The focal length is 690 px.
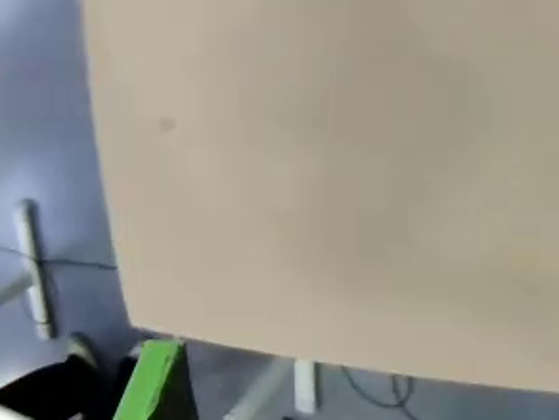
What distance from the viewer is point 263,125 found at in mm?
678

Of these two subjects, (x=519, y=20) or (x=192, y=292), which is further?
(x=192, y=292)

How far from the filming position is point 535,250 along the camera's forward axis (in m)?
0.596

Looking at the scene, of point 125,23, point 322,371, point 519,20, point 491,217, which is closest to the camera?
point 519,20

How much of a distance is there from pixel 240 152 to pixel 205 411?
5.380ft

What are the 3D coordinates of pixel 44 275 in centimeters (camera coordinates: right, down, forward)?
(-80.7, 22.8, 229.4)

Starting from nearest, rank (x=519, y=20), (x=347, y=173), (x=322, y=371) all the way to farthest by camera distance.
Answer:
(x=519, y=20)
(x=347, y=173)
(x=322, y=371)

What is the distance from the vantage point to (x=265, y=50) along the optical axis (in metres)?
0.650

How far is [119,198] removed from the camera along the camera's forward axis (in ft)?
2.608

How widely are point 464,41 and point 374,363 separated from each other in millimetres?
346

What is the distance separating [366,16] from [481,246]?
0.767ft

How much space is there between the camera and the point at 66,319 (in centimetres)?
232.3

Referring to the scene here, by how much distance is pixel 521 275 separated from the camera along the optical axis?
2.001 ft

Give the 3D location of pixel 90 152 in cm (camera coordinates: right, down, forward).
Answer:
(-56.3, -16.3, 201.4)

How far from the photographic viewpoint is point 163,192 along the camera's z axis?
2.499ft

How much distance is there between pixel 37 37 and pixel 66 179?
0.439 metres

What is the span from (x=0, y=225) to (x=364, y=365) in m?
1.927

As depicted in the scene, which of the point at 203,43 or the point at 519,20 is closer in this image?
the point at 519,20

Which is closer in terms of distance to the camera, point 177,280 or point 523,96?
point 523,96

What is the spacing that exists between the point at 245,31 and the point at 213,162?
5.58 inches

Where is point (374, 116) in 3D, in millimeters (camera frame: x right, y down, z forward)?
(85, -85, 623)

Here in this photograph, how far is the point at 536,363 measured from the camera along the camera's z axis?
633mm

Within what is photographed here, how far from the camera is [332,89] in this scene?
63.2 cm
